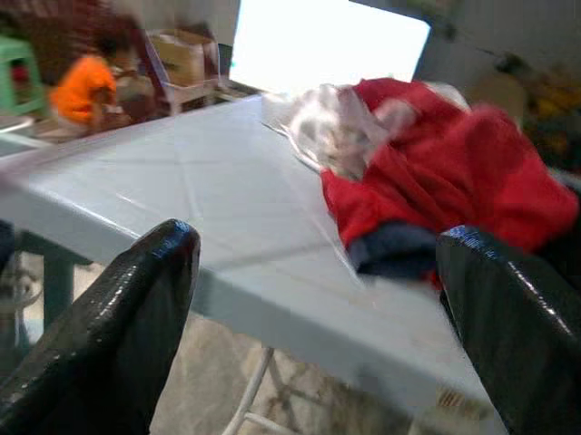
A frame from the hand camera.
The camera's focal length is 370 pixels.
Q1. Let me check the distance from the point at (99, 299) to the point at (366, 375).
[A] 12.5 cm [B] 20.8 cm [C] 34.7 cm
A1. [B] 20.8 cm

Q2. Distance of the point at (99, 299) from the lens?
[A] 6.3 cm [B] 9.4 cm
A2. [A] 6.3 cm

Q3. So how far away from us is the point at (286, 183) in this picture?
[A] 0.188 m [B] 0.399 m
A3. [B] 0.399 m

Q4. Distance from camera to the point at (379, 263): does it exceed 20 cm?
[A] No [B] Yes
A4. [B] Yes

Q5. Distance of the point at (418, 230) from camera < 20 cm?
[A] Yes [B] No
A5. [B] No

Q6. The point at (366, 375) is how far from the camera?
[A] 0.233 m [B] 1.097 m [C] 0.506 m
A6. [A] 0.233 m

